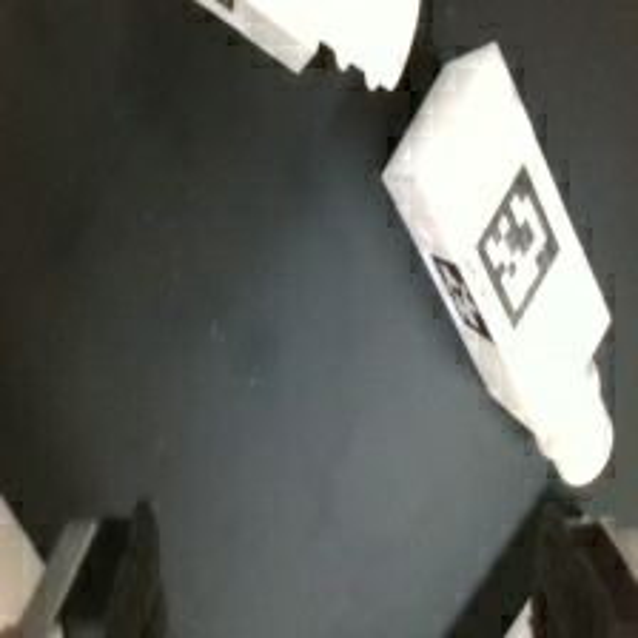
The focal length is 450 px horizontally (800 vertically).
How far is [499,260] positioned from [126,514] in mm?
123

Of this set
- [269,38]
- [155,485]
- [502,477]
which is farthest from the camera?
[502,477]

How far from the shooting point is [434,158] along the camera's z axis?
4.92 inches

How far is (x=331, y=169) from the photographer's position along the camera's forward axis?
14.7 centimetres

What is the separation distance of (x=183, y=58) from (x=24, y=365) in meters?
0.070

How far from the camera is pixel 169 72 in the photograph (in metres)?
0.135

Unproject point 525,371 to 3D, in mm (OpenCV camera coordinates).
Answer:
(60, 10, 134)

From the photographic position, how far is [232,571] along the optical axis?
153mm

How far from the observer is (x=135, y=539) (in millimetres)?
76

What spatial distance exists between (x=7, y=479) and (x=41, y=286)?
0.035 m

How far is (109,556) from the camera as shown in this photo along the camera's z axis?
72mm

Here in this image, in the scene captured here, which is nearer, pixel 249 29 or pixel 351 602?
pixel 249 29

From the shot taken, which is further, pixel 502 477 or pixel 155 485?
pixel 502 477

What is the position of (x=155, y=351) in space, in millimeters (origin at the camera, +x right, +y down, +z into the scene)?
(-53, 7, 141)

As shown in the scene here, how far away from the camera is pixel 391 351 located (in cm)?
15.7

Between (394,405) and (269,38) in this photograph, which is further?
(394,405)

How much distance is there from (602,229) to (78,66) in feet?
0.593

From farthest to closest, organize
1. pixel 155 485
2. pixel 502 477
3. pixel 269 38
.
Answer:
pixel 502 477, pixel 155 485, pixel 269 38

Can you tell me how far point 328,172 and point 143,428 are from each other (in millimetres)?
75

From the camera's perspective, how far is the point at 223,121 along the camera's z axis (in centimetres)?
13.9

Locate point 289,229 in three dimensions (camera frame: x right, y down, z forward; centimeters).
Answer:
(-1.1, -1.6, 14.6)

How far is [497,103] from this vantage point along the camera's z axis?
12.4cm
